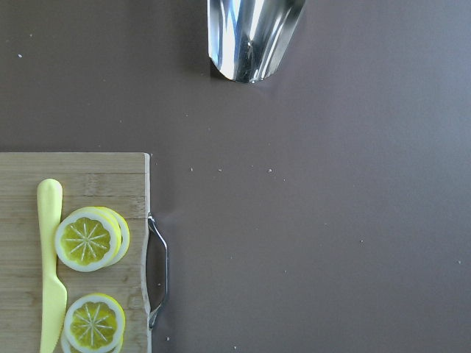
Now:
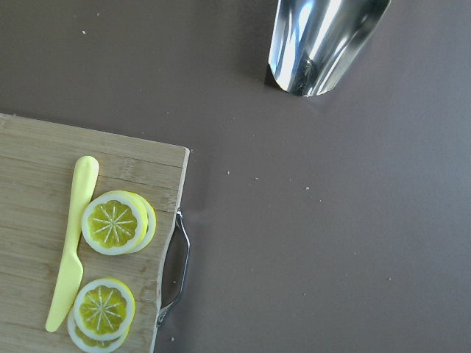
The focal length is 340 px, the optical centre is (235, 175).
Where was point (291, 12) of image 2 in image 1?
[222, 1]
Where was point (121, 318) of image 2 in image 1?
[113, 329]
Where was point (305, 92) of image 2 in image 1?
[251, 76]
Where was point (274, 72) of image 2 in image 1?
[216, 63]
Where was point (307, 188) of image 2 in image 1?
[270, 170]
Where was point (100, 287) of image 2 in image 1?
[86, 304]
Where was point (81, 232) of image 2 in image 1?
[56, 255]
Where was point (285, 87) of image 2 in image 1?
[231, 77]
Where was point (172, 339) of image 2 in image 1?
[167, 338]
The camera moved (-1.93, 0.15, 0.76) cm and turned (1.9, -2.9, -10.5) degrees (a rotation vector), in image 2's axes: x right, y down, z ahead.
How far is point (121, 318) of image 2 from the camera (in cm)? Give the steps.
Match in image 1: (113, 329)
Lens distortion: small
With the camera's turn undone = (113, 329) rotated by (-1.9, 2.9, 10.5) degrees = (104, 316)
Shift in x = 104 - 121 = -17 px
Pixels from centre = 104 - 235 = -131 px
Depth = (focal length * move right - pixels from centre * move ahead) / shift = (340 * (-1.93) - (-131) * 0.76) / (-17) = (-656.2 - (-99.56)) / (-17) = -556.64 / (-17) = 32.7 cm
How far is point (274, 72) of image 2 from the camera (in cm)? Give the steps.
Match in image 1: (216, 63)
Lens distortion: small
With the camera's turn undone = (216, 63) rotated by (-1.9, 2.9, 10.5) degrees = (253, 75)
Shift in x = 253 - 274 = -21 px
Pixels from centre = 253 - 235 = 18 px
Depth = (focal length * move right - pixels from centre * move ahead) / shift = (340 * (-1.93) - 18 * 0.76) / (-21) = (-656.2 - 13.68) / (-21) = -669.88 / (-21) = 31.9 cm
